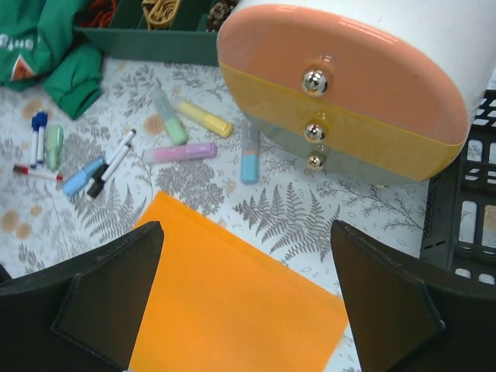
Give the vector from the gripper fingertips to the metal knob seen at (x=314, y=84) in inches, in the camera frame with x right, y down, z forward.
[1.9, -3.7, 2.7]

